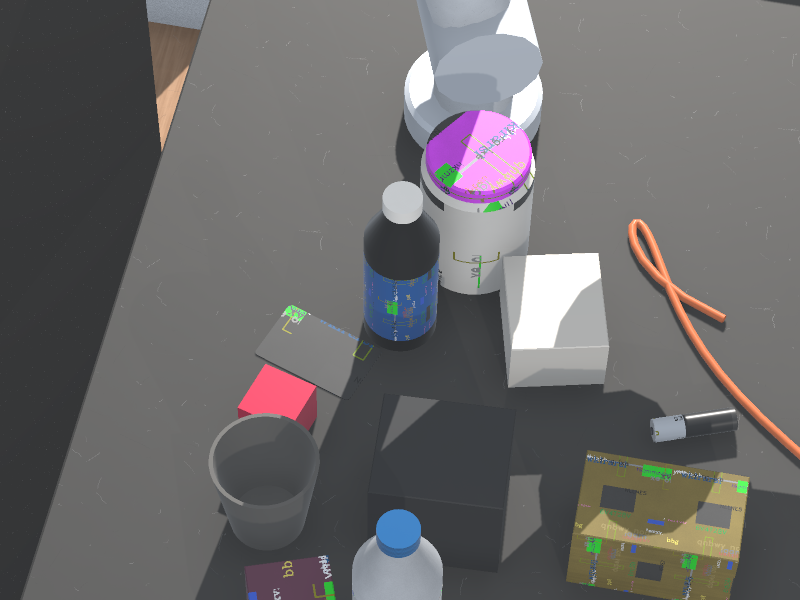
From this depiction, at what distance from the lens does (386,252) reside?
1947mm

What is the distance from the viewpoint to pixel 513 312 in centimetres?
200.2

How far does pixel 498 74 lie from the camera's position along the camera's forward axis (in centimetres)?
206.3

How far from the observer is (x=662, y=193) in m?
2.13

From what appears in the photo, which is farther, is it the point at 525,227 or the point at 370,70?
the point at 370,70

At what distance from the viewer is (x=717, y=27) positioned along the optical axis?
7.330ft

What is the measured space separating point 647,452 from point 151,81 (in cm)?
122.6

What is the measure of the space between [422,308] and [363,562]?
29.3 cm

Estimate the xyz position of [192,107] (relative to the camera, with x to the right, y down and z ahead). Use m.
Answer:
(-0.173, -0.161, 2.179)

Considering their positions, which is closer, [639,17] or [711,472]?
[711,472]

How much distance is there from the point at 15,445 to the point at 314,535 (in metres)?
0.82

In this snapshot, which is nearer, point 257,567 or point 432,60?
point 257,567

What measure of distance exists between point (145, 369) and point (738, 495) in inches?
18.69

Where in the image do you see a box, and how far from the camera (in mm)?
(553,320), 1999 mm

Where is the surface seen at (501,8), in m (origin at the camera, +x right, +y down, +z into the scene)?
(0.079, -0.227, 2.033)

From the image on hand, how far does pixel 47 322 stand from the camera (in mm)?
2751

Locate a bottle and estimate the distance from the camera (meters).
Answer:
(401, 270), 1.953 meters

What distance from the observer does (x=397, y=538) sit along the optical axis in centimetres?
173.5

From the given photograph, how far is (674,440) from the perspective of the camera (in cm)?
200.4
